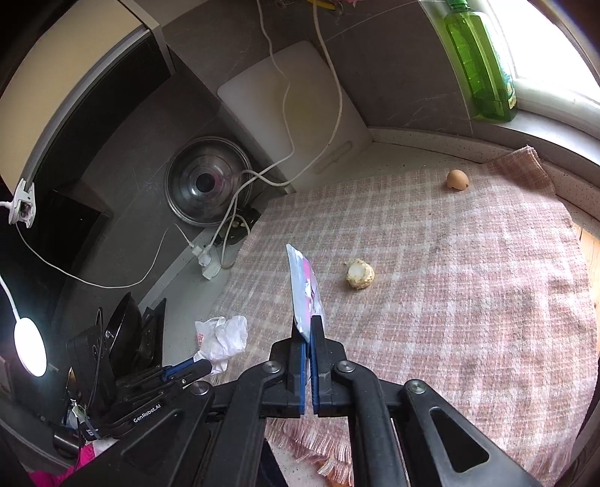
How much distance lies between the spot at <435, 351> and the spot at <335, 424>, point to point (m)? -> around 0.131 m
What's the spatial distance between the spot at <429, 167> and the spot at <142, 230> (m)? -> around 0.878 m
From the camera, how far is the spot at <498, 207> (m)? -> around 0.233 m
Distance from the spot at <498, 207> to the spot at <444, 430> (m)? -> around 0.325 m
